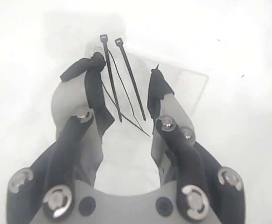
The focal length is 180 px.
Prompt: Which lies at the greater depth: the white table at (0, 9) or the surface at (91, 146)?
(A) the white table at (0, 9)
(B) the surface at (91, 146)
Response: (A)

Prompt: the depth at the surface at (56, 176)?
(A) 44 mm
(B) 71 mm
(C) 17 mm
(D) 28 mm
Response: (B)

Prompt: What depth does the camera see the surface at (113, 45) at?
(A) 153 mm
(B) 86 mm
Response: (A)

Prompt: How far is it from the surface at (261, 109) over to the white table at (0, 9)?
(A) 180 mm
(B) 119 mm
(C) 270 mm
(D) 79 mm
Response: (C)

